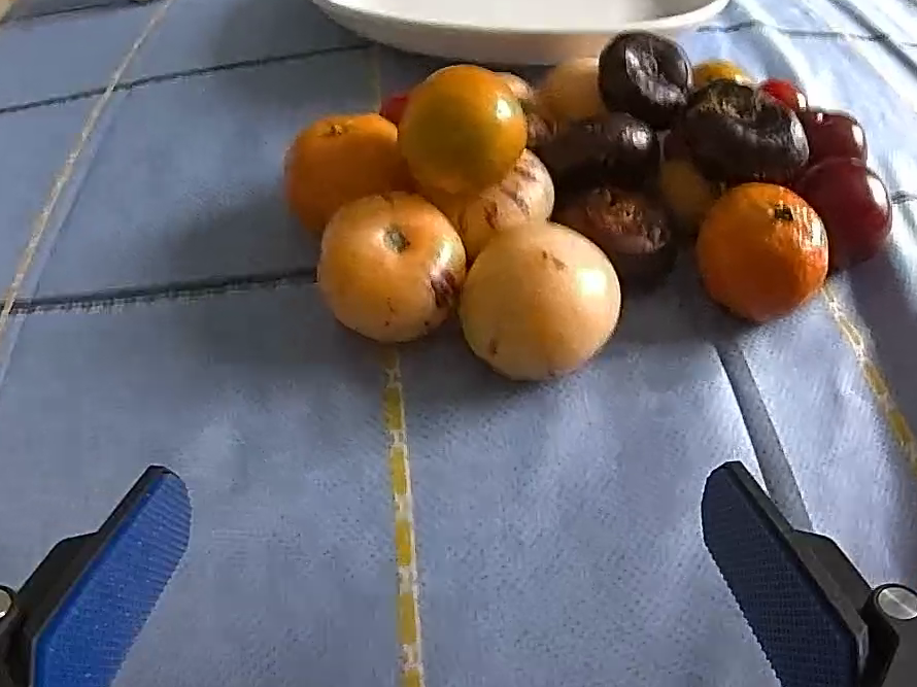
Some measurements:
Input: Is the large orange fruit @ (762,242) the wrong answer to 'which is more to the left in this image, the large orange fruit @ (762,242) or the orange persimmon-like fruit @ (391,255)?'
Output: Yes.
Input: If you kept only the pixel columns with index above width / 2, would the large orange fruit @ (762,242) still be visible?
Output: Yes.
